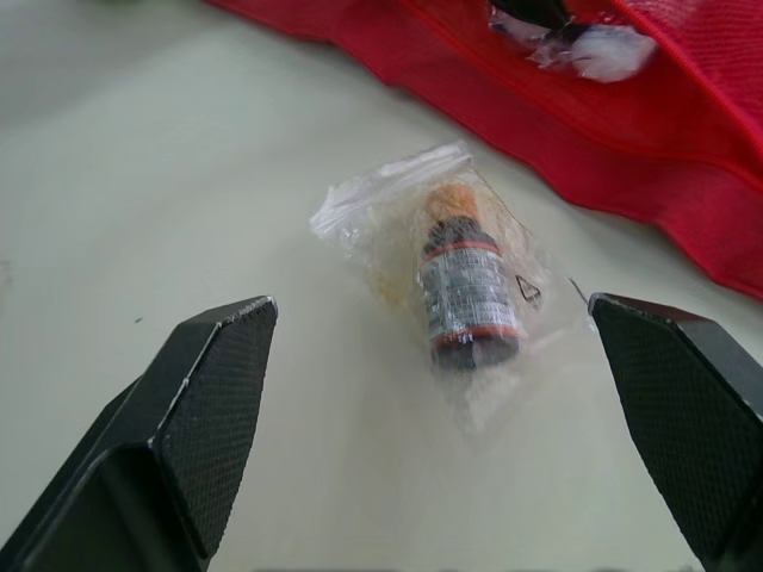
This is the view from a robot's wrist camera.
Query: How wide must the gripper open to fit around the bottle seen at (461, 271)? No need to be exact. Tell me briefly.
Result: 0.03m or so.
